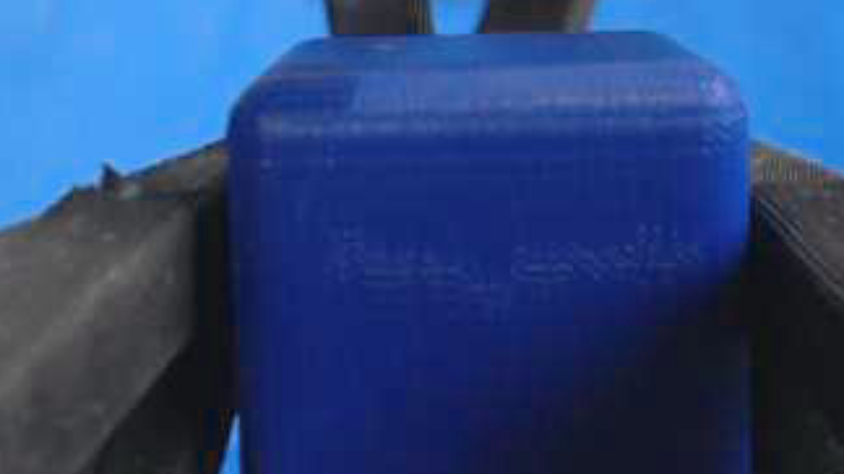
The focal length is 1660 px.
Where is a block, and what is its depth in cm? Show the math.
Position in the image: (491, 287)
Edges: (234, 296), (734, 290)
Size in pixels = sqrt((734 - 234)^2 + (296 - 290)^2) = 500 px
Physical size: about 4.2 cm
Distance = focal length * physical size / size in pixels = 1660 * 4.2 / 500 = 13.9 cm
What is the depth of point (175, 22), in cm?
51.7
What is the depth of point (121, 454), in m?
0.135
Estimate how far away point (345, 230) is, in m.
0.139
